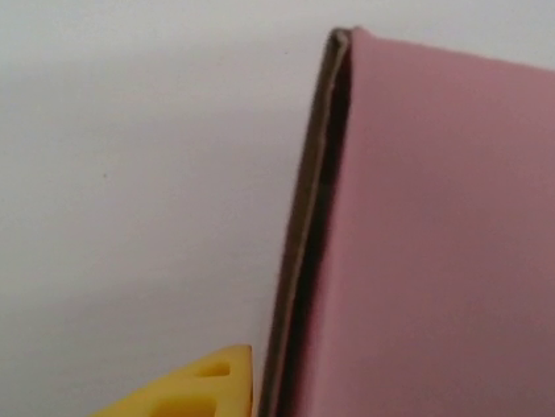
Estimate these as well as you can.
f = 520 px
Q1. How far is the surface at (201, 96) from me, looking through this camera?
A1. Its depth is about 16 centimetres.

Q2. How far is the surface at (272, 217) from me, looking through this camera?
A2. Its depth is about 14 centimetres.

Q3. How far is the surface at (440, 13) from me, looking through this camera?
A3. Its depth is about 18 centimetres.

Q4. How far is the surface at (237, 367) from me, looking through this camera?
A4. Its depth is about 8 centimetres.

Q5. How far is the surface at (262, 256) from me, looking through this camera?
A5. Its depth is about 14 centimetres.

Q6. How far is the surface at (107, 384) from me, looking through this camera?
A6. Its depth is about 12 centimetres.

